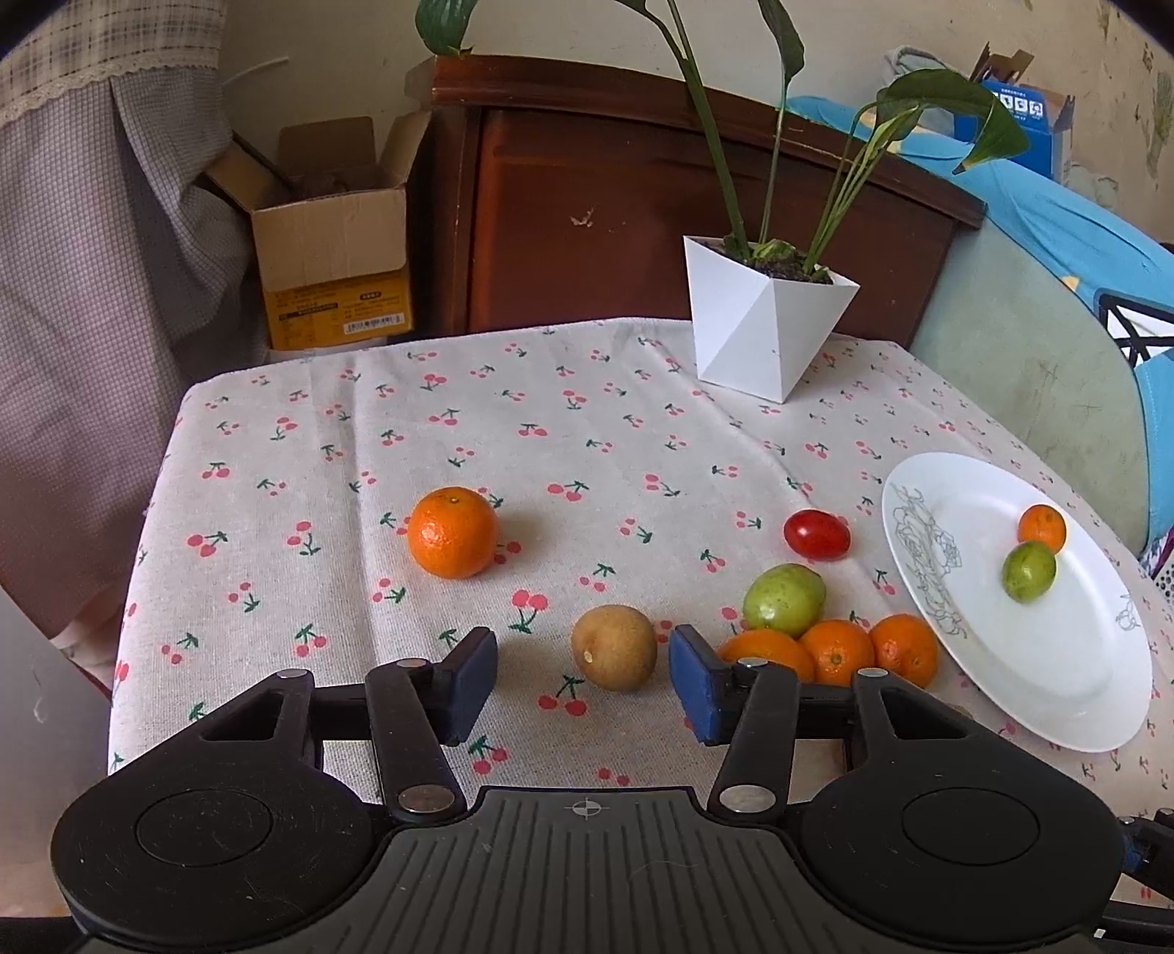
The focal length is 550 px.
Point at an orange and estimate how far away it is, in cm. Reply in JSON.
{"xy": [454, 521], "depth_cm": 17.5}
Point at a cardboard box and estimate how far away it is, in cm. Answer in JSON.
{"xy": [328, 213], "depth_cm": 33.8}
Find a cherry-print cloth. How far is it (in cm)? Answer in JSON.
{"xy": [642, 485], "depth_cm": 24.5}
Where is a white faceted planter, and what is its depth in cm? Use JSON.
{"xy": [760, 329], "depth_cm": 29.1}
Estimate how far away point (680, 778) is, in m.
0.145
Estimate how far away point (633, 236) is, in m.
0.317
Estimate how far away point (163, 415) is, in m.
0.301
